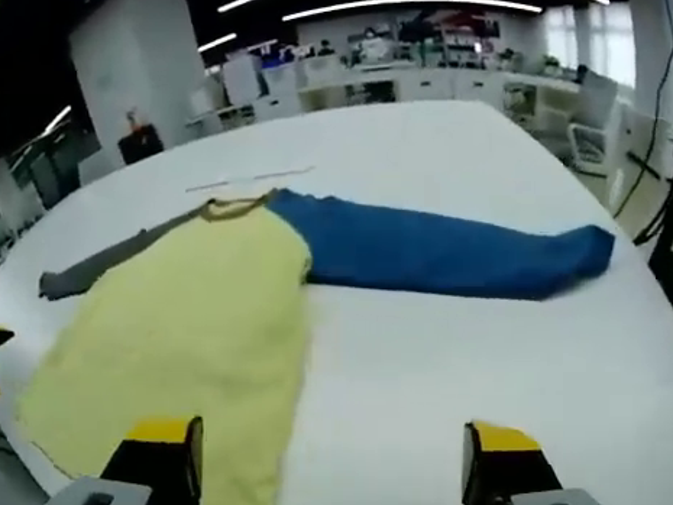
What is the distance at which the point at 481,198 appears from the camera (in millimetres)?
346

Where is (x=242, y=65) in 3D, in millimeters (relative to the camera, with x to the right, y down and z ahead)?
(-750, -1567, 2116)

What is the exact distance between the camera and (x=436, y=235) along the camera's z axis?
11.73 inches

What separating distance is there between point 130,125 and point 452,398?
3279 millimetres

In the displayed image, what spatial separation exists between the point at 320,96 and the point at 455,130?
8.107 ft

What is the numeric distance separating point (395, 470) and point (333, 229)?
9.89 inches

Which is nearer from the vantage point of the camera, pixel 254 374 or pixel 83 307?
pixel 254 374

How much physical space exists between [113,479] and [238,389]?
147 millimetres

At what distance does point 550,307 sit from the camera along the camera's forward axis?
0.199 meters

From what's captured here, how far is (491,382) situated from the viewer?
164mm

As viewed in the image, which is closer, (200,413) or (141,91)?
(200,413)

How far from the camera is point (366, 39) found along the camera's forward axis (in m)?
4.760

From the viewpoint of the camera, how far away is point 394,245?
29.6 centimetres

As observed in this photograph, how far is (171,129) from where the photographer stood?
2532 millimetres

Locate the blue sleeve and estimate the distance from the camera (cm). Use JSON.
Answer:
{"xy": [453, 253], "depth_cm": 26.9}

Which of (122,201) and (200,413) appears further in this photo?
(122,201)

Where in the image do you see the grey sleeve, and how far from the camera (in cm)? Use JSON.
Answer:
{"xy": [104, 264], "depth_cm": 40.6}

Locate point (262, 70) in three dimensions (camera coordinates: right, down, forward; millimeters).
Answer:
(-596, -1552, 2204)

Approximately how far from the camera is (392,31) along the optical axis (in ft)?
15.060
